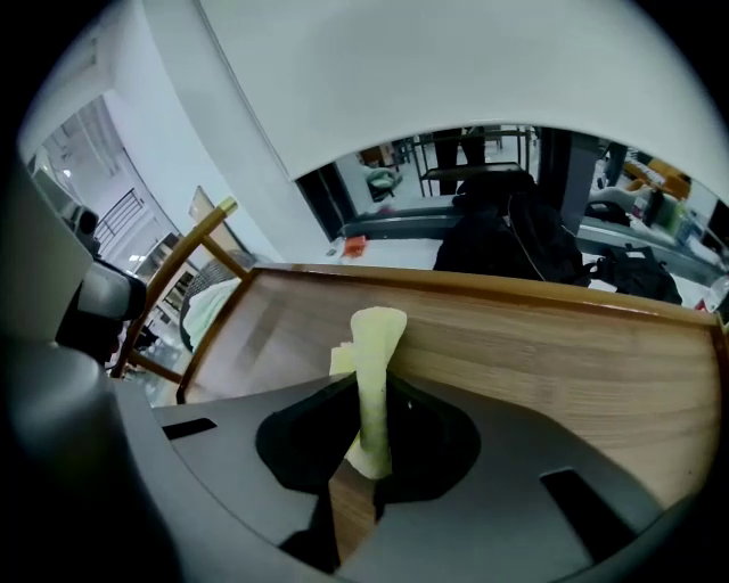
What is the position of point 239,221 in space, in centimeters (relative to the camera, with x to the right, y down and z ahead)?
(-54.0, -28.4, 58.2)

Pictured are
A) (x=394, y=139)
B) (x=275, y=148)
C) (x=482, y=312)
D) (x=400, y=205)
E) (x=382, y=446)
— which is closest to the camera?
(x=382, y=446)

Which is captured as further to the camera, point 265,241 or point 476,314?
point 265,241

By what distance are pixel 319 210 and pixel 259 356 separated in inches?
29.19

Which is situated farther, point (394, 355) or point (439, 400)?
point (394, 355)

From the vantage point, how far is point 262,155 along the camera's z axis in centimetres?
47.4

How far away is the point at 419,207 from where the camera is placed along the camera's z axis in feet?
2.448

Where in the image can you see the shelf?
[548, 341]

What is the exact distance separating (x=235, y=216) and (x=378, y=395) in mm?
829

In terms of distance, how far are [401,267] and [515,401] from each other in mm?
544

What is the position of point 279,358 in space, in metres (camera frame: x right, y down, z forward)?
(-0.092, 0.069, 0.156)

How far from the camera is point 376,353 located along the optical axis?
0.314 feet

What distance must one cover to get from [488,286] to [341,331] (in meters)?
0.121

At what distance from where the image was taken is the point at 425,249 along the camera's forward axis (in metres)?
0.602

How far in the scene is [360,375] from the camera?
93mm

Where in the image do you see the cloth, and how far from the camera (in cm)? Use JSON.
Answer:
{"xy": [375, 331], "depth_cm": 10.0}

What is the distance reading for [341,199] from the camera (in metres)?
0.838

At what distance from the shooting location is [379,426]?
87 mm

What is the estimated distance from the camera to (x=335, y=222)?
83.8 cm
